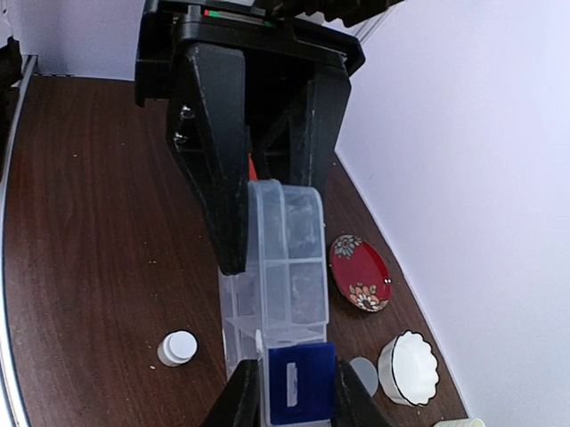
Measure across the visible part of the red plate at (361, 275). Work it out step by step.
Actual size ≈ 15.7 cm
Opposite edges: (336, 238), (383, 308)
Size in the image = √((383 − 336)² + (308 − 238)²) = 84 px
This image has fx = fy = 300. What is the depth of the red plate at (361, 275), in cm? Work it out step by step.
Distance from the camera = focal length × actual size ÷ size in the image = 300 × 15.7 ÷ 84 = 56.1 cm
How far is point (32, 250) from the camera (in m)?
0.263
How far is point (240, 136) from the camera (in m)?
0.096
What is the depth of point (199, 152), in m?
0.125
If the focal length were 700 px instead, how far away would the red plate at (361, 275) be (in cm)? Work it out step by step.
Distance from the camera = focal length × actual size ÷ size in the image = 700 × 15.7 ÷ 84 = 130.8 cm
